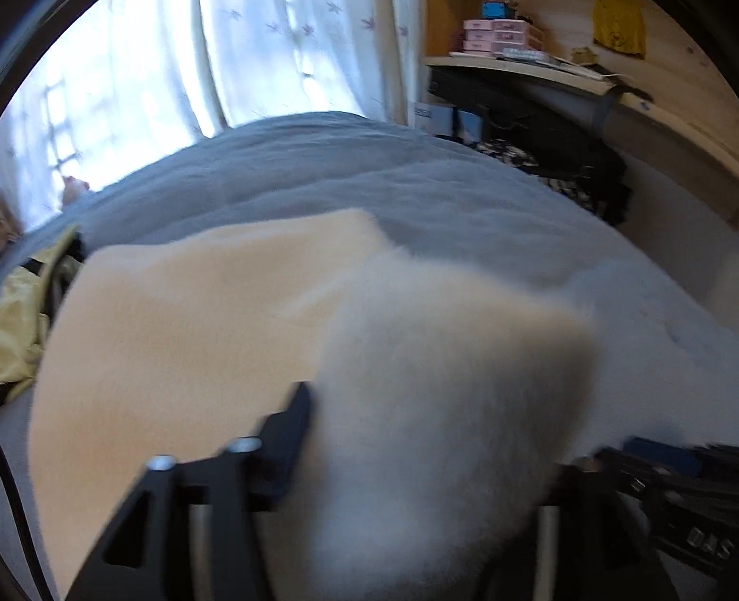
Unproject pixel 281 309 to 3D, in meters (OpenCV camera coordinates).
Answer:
(-0.047, 0.004, 0.152)

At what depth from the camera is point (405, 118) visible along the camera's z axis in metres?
1.088

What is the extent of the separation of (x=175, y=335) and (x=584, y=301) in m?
0.327

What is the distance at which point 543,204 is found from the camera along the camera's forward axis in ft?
1.227

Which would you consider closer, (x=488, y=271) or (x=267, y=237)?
(x=267, y=237)

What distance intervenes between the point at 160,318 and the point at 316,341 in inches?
3.53

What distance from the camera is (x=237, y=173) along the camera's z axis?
47.7 centimetres

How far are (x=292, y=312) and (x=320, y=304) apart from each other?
0.015 metres

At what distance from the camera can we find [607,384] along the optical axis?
162 millimetres

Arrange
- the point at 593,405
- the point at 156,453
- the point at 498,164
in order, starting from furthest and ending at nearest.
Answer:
the point at 498,164 → the point at 593,405 → the point at 156,453

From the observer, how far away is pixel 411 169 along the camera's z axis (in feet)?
1.536

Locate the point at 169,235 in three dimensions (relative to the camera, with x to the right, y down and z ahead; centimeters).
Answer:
(-27.8, -9.5, 33.6)

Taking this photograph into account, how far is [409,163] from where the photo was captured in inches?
19.28

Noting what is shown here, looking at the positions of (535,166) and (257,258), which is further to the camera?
(535,166)

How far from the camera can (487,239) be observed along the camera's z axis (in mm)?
304

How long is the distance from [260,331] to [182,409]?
0.056 metres

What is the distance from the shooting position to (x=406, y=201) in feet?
1.227

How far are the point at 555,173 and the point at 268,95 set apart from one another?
3.313 ft

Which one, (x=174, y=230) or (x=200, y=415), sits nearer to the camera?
(x=200, y=415)

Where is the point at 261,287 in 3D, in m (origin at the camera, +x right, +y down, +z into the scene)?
(-0.063, -0.008, 0.164)

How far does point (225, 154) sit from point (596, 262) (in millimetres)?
760

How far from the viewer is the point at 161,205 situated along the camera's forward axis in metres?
0.407

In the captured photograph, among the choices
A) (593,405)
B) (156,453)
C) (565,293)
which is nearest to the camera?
(156,453)
